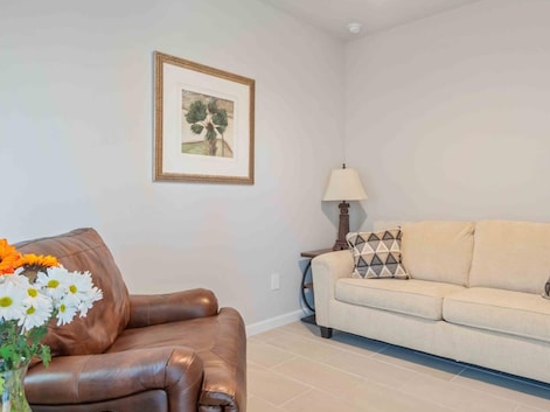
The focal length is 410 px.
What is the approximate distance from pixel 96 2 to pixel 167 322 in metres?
1.76

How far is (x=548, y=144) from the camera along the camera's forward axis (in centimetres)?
272

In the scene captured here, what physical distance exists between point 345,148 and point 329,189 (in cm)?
61

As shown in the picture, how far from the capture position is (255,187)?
3193 mm

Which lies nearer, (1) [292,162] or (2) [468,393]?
(2) [468,393]

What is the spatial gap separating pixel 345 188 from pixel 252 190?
82 cm

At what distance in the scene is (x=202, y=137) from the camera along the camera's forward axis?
9.33ft

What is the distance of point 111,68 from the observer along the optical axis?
241 centimetres

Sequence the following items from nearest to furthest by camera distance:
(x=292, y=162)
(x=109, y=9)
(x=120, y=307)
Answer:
1. (x=120, y=307)
2. (x=109, y=9)
3. (x=292, y=162)

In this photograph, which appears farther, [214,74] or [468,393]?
[214,74]

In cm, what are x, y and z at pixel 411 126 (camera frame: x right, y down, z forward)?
(118, -68, 345)

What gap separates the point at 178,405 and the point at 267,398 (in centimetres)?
108

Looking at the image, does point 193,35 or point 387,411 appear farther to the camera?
point 193,35

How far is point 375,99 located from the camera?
3.71 metres

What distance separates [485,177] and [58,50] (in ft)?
9.50

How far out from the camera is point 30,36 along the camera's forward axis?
2.14 metres

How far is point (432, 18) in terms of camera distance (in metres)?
3.28

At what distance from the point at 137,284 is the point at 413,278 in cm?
189

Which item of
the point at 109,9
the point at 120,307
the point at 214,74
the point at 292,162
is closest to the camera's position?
the point at 120,307

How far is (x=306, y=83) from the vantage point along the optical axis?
3.57m

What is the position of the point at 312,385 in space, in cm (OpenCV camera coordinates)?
(21, 101, 235)

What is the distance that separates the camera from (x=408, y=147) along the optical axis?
3482 millimetres

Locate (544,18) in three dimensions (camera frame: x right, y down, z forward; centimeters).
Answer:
(188, -131, 270)
